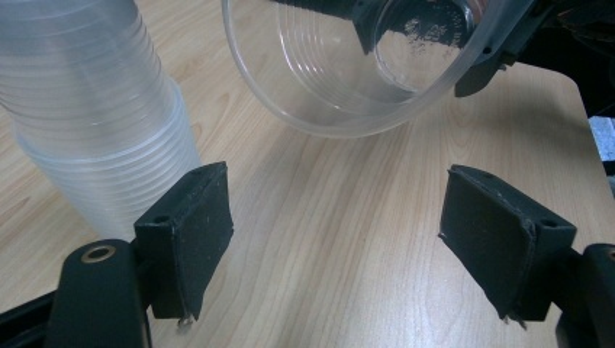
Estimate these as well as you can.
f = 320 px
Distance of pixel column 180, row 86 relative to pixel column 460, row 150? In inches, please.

10.8 inches

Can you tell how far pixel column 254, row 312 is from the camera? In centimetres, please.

Roughly 18.1 centimetres from the viewpoint.

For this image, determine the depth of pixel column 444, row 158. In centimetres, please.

Pixel column 444, row 158 sits about 27.3 centimetres away.

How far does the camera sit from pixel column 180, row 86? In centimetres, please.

Somewhere near 31.6 centimetres.

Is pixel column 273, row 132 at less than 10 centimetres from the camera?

Nope

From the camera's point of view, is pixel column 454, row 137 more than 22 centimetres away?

Yep

